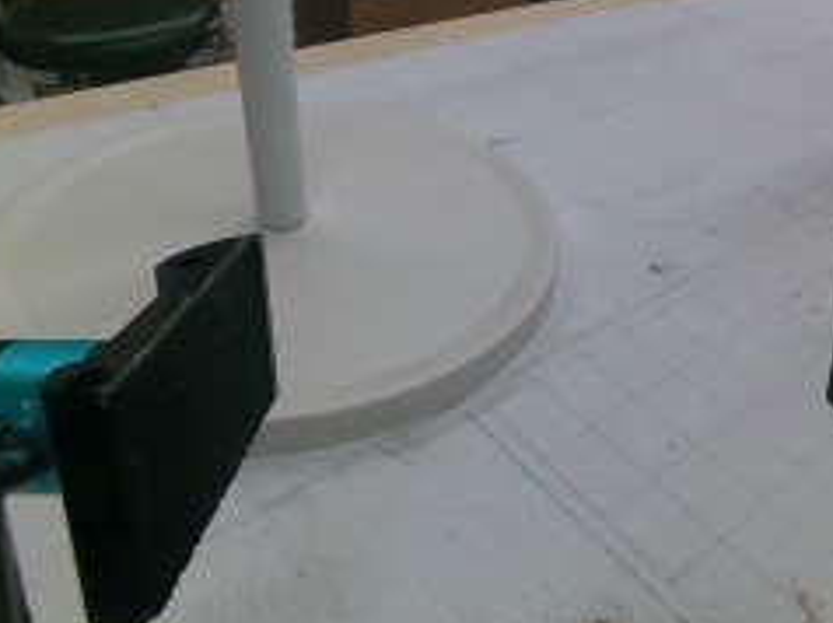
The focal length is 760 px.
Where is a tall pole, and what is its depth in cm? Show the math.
Pixel: (260, 15)
Opposite edges: (234, 28), (293, 22)
Span in pixels = sqrt((293 - 234)**2 + (28 - 22)**2) = 59 px
Actual span ~ 1.9 cm
Distance = focal length * actual span / span in pixels = 760 * 1.9 / 59 = 24.5 cm
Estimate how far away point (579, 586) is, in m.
0.180
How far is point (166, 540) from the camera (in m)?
0.077
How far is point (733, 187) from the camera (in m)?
0.377
